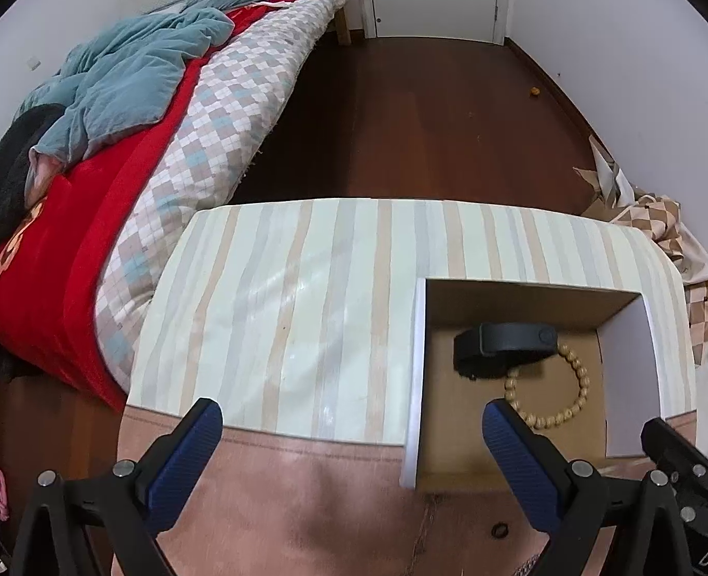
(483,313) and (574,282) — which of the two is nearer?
(483,313)

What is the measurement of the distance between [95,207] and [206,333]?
0.788 feet

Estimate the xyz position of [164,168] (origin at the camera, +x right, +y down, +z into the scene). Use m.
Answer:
(-0.248, -0.161, 0.344)

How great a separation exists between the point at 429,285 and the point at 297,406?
128mm

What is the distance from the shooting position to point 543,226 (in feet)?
0.888

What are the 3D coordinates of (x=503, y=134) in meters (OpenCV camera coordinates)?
(0.557, -0.581, 0.997)

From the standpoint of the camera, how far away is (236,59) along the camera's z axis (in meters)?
0.496

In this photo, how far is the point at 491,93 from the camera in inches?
45.11

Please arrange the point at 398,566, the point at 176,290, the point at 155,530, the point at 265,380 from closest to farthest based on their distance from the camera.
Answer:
1. the point at 155,530
2. the point at 398,566
3. the point at 265,380
4. the point at 176,290

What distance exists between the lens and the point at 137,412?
225mm

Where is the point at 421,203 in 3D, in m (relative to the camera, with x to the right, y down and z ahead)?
(0.065, -0.082, 0.296)

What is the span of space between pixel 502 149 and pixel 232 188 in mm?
947

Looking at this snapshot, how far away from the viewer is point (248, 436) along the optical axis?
212 mm

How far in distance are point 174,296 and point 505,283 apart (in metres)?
0.287

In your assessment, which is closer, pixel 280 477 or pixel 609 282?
pixel 280 477

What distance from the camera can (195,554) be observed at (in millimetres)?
164

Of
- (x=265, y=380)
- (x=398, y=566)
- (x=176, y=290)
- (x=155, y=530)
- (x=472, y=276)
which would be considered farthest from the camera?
(x=176, y=290)

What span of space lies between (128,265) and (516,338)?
356 mm

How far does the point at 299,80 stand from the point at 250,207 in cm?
138.3

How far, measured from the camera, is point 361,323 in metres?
0.246

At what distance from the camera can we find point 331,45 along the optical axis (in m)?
1.556

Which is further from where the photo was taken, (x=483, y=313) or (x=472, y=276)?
(x=472, y=276)

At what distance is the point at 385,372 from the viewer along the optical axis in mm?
226
